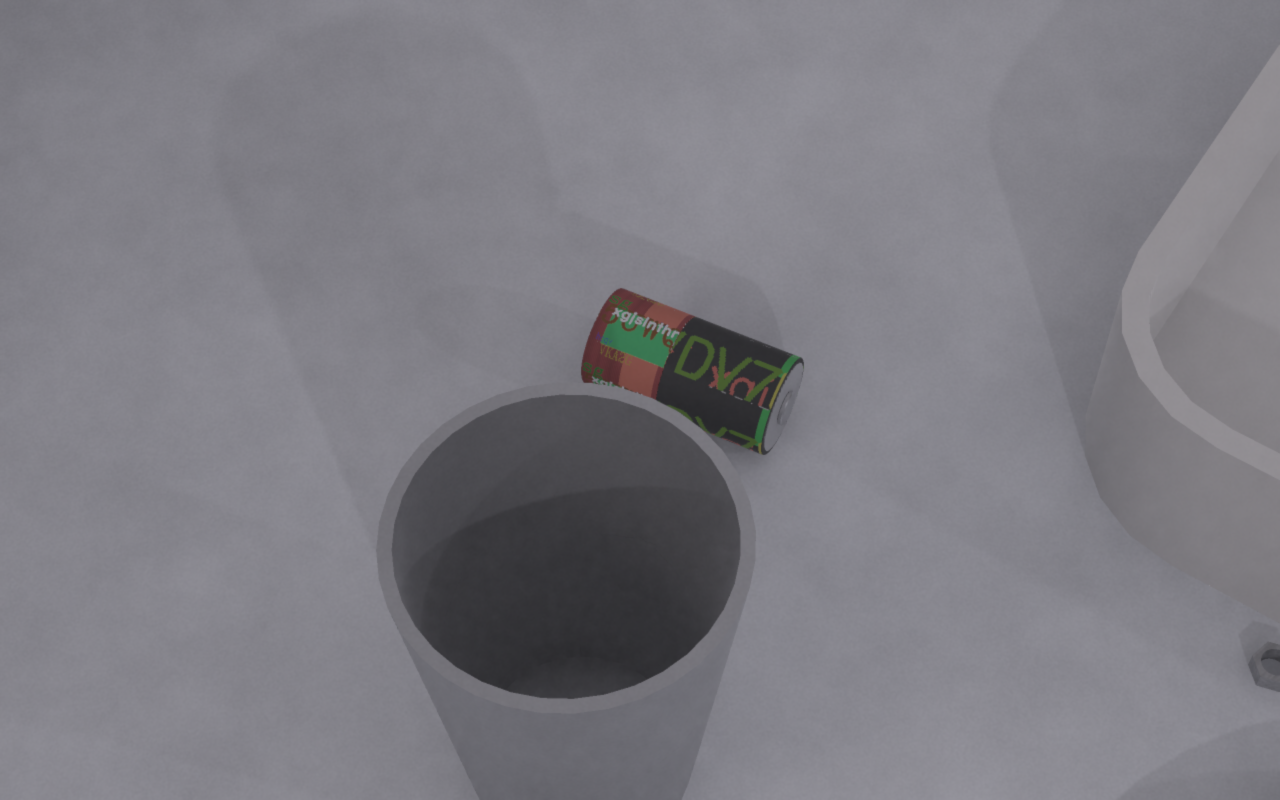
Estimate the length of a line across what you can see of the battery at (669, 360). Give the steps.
Physical span ≈ 5.3 cm
Opposite edges: (591, 329), (791, 410)
Span in pixels = √((791 - 591)² + (410 - 329)²) = 216 px
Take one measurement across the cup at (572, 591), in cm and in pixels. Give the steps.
Physical span ≈ 7.0 cm
Opposite edges: (382, 591), (748, 591)
Span in pixels = 748 - 382 = 366 px
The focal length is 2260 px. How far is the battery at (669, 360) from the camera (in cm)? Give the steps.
Distance = focal length × physical span / span in pixels = 2260 × 5.3 / 216 = 55.5 cm
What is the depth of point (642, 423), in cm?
45.9
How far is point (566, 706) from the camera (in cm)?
41.9
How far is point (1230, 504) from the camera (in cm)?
51.6
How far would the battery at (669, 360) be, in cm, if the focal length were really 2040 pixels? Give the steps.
Distance = focal length × physical span / span in pixels = 2040 × 5.3 / 216 = 50.1 cm
